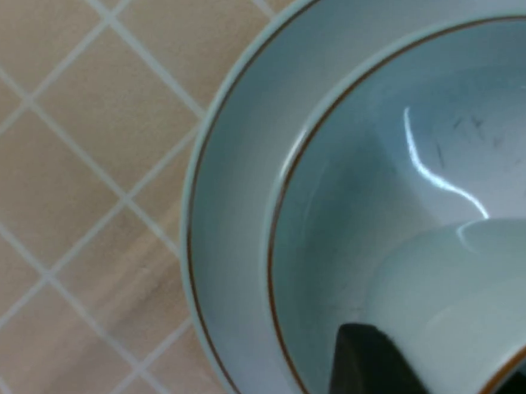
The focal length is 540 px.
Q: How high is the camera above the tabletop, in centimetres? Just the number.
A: 19.1
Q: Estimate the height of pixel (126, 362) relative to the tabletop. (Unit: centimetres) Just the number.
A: 0.0
